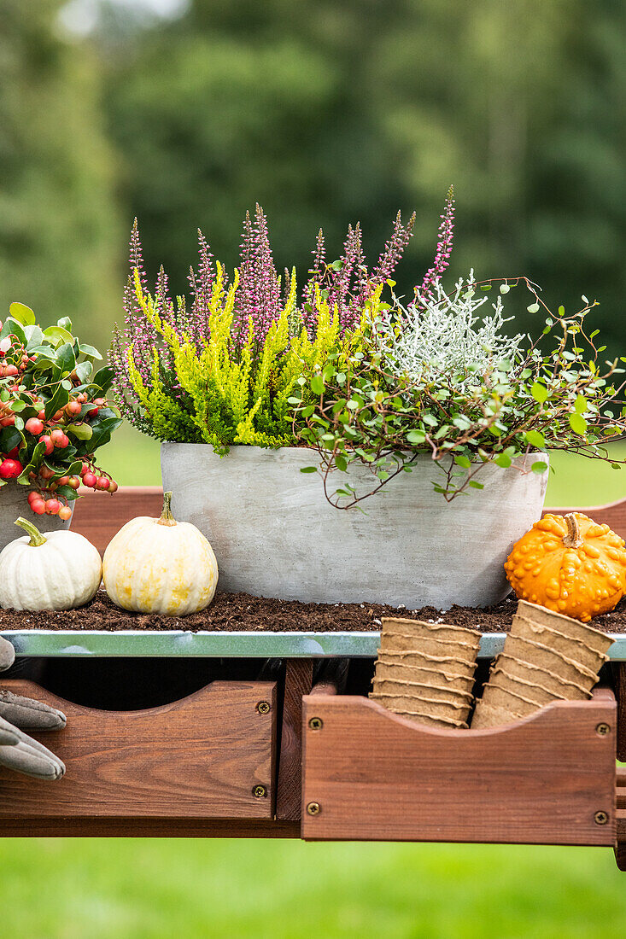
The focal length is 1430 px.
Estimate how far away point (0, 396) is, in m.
1.272
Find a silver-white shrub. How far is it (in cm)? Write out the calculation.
Position in the image: (447, 336)
Endpoints: (379, 340), (522, 335)
Size in the image = sqrt((522 - 379)^2 + (340 - 335)^2) = 143 px
True size ≈ 12.7 cm
Distance from the camera = focal length * true size / size in the image = 1430 * 12.7 / 143 = 127.0 cm
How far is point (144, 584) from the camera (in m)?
1.230
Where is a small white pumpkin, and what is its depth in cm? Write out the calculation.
Position in the image: (160, 566)
Endpoints: (104, 552), (216, 580)
Size in the image = sqrt((216 - 104)^2 + (580 - 552)^2) = 115 px
True size ≈ 10.0 cm
Distance from the camera = focal length * true size / size in the image = 1430 * 10.0 / 115 = 124.3 cm
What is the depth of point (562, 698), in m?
1.137
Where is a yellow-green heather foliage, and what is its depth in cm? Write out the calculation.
Position in the image: (228, 371)
Endpoints: (132, 390), (356, 339)
Size in the image = sqrt((356 - 132)^2 + (390 - 339)^2) = 230 px
True size ≈ 20.8 cm
Distance from the camera = focal length * true size / size in the image = 1430 * 20.8 / 230 = 129.3 cm
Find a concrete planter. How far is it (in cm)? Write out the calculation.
Position in the image: (353, 542)
Endpoints: (172, 508), (507, 547)
Size in the image = sqrt((507 - 172)^2 + (547 - 508)^2) = 337 px
True size ≈ 30.7 cm
Distance from the camera = focal length * true size / size in the image = 1430 * 30.7 / 337 = 130.3 cm
